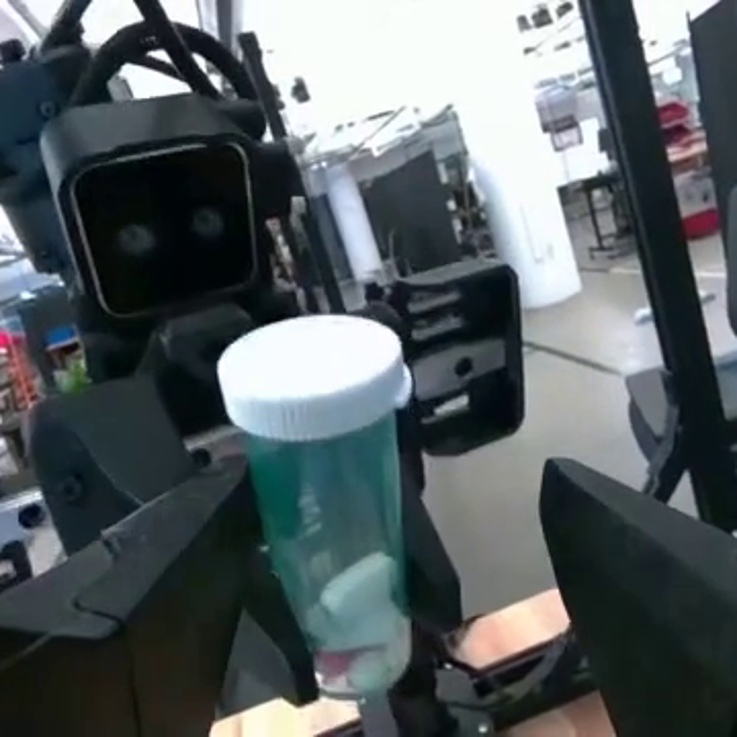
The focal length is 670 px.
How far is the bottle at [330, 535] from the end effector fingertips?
1.6 cm.
